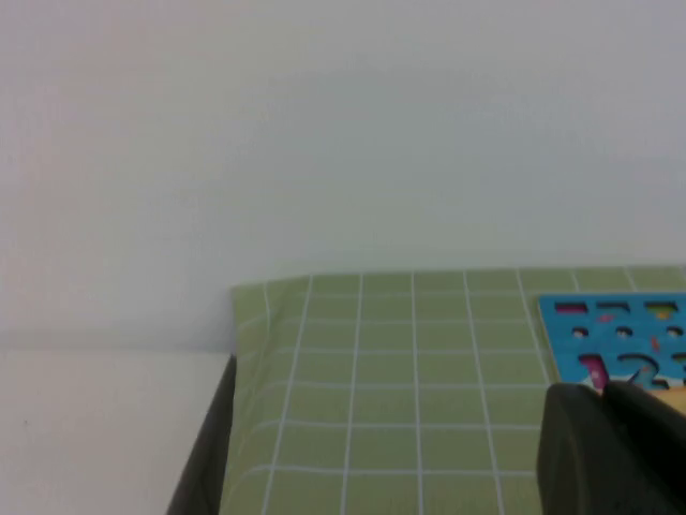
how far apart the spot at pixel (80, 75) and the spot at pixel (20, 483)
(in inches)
13.8 inches.
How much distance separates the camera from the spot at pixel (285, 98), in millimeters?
578 millimeters.
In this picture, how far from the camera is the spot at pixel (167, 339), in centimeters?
71.5 centimeters.
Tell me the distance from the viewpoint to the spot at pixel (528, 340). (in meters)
0.542 meters.
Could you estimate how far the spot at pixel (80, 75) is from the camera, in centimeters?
58.5 centimeters.
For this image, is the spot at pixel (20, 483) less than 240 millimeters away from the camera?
Nope.
